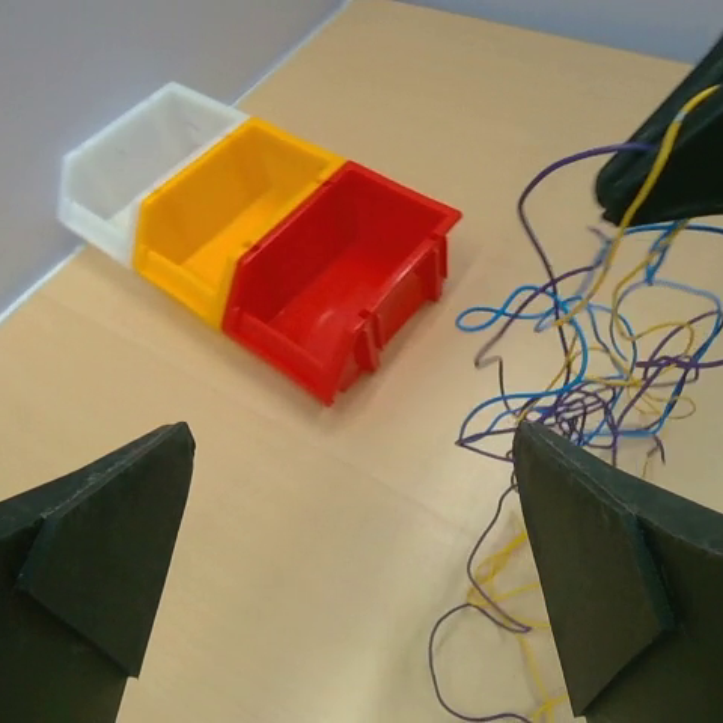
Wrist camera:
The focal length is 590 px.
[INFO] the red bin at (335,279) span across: 12.7 centimeters
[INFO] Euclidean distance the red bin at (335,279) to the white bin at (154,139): 25.5 centimeters
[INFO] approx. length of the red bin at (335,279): 18.1 centimeters
